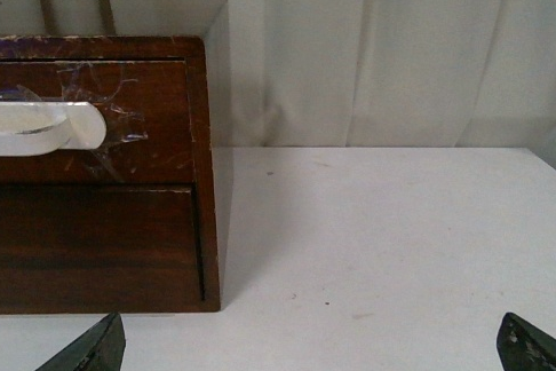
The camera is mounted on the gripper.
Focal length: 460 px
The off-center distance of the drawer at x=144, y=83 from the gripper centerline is 3.2 inches left.
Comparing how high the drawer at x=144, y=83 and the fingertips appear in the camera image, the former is higher.
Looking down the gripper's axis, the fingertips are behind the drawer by 7.9 inches.
